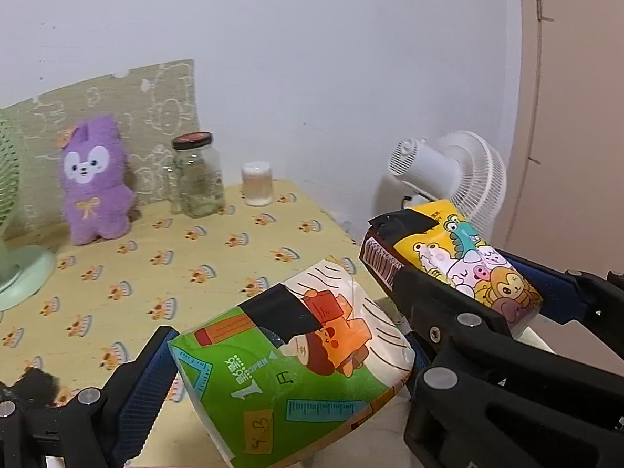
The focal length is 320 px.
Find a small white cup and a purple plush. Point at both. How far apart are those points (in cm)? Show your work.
Small white cup: pixel (258, 185), depth: about 57.2 cm
Purple plush: pixel (95, 186), depth: about 46.7 cm
Offset across the image: about 26.9 cm
Depth offset = 57.2 - 46.7 = 10.5 cm
Distance = sqrt(offset across the image^2 + depth offset^2) = sqrt(26.9^2 + 10.5^2) = 28.9 cm
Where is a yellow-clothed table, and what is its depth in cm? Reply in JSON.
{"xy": [179, 256], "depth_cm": 45.9}
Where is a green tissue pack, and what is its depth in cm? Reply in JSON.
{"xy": [295, 366], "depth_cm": 9.4}
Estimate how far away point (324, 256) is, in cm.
44.4
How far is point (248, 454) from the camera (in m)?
0.078
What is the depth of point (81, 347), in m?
0.305
